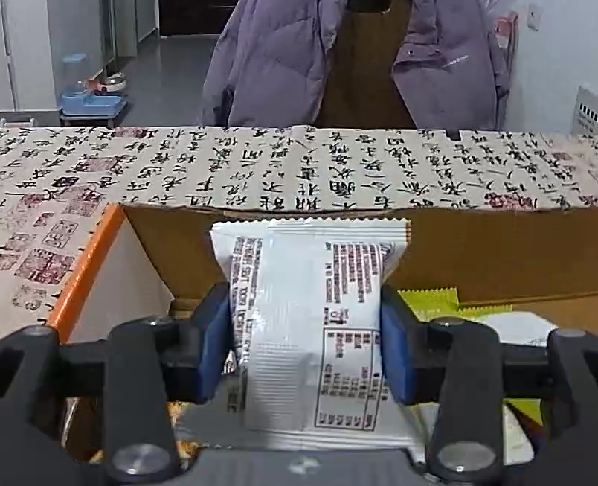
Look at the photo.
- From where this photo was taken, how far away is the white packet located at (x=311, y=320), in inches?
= 5.5
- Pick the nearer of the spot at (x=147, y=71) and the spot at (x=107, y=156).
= spot at (x=107, y=156)
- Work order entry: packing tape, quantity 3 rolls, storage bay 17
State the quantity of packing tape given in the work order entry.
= 3 rolls
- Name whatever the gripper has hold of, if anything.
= a white packet with printed text
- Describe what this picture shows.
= A black gripper with blue pads holds a white printed packet over an open cardboard box on a cloth covered in Chinese calligraphy, with a purple jacket draped over a chair behind.
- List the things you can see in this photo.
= In view are a gripper, a white packet, a cardboard box with other packets in it, a cloth printed with Chinese characters, a purple jacket on a chair, and some blue items in the background.
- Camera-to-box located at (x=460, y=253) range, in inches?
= 11.9
